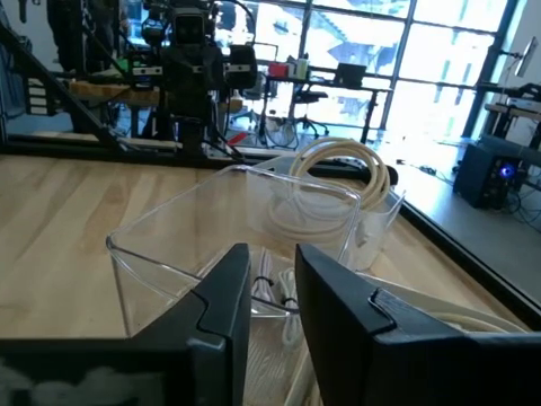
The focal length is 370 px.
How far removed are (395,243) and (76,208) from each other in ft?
1.467

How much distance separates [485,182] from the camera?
324.0 centimetres

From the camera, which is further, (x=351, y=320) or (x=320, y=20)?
(x=320, y=20)

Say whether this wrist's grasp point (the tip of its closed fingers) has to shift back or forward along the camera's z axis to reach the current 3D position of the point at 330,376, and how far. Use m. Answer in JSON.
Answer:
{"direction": "back", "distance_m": 0.025}

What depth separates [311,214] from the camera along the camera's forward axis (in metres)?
0.464

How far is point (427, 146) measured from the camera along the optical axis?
451.9cm

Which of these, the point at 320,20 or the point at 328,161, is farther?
the point at 320,20

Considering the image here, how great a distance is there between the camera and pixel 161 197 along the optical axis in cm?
55.6

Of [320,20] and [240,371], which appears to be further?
[320,20]

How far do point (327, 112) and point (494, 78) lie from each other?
1.915 metres

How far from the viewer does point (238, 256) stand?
0.098 m

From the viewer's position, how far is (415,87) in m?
4.458

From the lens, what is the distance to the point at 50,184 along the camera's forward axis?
54.2cm

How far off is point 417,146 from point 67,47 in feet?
12.927

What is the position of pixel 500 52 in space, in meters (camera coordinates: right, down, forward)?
(2.549, -1.669, 4.201)

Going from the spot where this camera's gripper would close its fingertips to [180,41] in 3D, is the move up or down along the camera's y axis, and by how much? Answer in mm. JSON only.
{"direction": "up", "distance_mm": 249}

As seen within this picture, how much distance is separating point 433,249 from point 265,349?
0.322 metres

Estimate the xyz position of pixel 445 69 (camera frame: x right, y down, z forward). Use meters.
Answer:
(2.040, -1.561, 4.396)

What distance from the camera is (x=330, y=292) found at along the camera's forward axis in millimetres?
80

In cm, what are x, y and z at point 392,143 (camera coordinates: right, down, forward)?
(149.8, -72.9, 461.8)

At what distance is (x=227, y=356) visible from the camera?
53 millimetres

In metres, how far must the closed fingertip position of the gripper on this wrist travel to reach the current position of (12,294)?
0.320

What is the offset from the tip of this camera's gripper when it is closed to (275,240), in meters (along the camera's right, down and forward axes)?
(0.002, 0.030, 0.369)

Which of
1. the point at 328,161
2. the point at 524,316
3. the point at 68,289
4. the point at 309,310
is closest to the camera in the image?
the point at 309,310

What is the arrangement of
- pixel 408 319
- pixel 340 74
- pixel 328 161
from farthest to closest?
pixel 340 74 > pixel 328 161 > pixel 408 319

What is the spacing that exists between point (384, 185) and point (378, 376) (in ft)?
1.499

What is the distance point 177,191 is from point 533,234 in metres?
3.164
